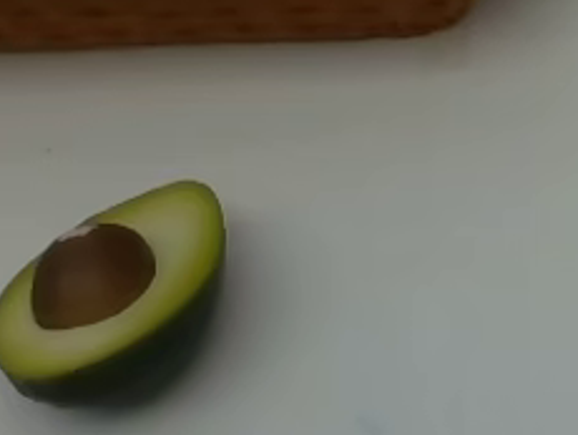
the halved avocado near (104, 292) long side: 0.08 metres
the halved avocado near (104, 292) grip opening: 0.05 metres
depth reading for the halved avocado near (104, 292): 0.44 metres
